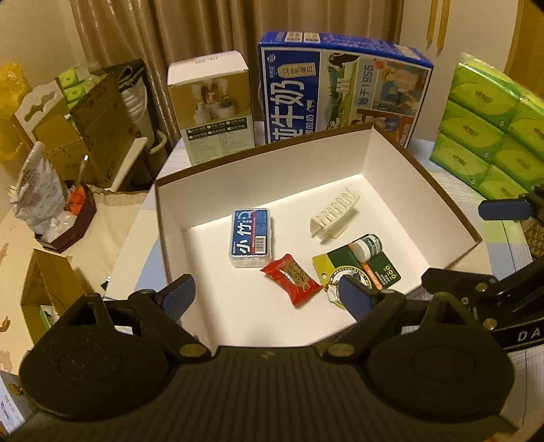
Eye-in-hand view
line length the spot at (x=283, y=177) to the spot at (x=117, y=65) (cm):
144.8
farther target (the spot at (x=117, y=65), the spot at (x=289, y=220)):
spot at (x=117, y=65)
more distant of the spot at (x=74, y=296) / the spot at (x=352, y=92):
spot at (x=74, y=296)
